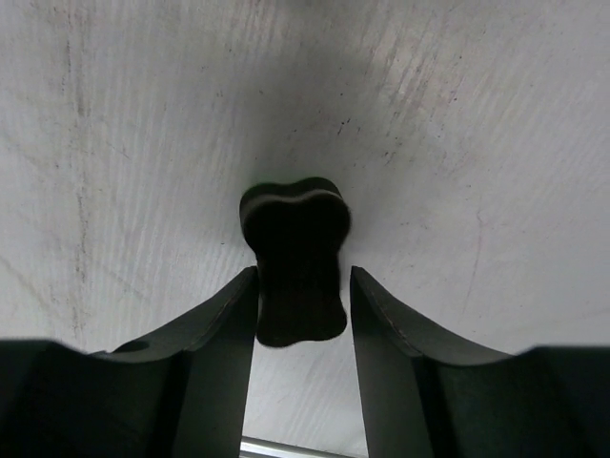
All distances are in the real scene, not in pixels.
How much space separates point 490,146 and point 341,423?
7.44 inches

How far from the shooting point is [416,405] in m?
0.063

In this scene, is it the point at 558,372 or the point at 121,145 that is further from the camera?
the point at 121,145

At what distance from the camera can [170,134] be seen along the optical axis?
0.473 feet

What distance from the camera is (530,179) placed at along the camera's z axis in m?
0.151

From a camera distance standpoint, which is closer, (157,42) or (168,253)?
(157,42)

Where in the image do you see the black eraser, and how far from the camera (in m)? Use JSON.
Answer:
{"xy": [295, 262], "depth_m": 0.146}

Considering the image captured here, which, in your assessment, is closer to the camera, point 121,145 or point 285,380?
point 121,145

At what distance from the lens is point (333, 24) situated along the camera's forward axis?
4.85 inches

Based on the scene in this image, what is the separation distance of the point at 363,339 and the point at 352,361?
97 mm

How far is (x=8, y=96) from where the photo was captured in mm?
135

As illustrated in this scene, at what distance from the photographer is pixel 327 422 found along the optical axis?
24.0 centimetres

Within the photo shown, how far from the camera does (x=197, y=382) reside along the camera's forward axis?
71 millimetres

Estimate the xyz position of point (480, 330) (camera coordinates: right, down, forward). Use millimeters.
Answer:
(90, 47, 198)

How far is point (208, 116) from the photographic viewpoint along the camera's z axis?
5.52 inches

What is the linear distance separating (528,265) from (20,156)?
224 mm

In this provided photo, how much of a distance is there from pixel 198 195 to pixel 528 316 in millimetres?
172

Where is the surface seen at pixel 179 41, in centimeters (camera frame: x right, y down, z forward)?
(-4.6, -7.0, 12.8)
